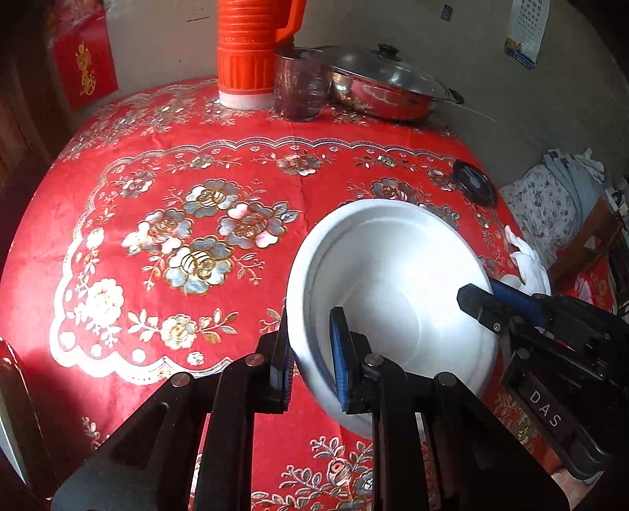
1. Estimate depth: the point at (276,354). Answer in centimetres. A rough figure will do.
8 cm, roughly.
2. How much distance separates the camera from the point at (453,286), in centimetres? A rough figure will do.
14 cm, roughly.
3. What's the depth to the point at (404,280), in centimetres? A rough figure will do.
16 cm or so.
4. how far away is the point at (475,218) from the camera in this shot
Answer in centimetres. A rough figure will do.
Somewhere near 27 cm.
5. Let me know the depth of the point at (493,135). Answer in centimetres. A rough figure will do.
Around 62 cm.
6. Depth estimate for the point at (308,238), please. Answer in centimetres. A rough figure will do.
It's about 12 cm away.
